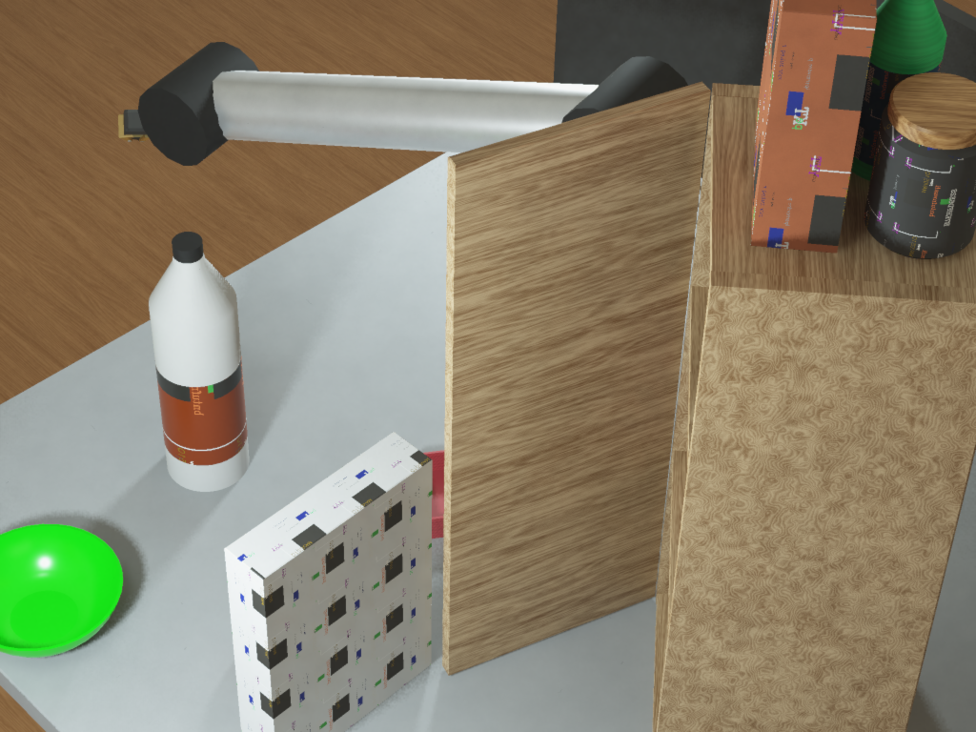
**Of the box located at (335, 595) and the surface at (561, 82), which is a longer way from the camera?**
the surface at (561, 82)

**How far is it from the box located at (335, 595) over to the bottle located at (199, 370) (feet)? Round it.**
roughly 1 ft

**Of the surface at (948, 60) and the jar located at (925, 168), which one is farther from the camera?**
the surface at (948, 60)

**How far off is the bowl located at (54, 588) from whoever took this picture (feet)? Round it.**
roughly 7 ft

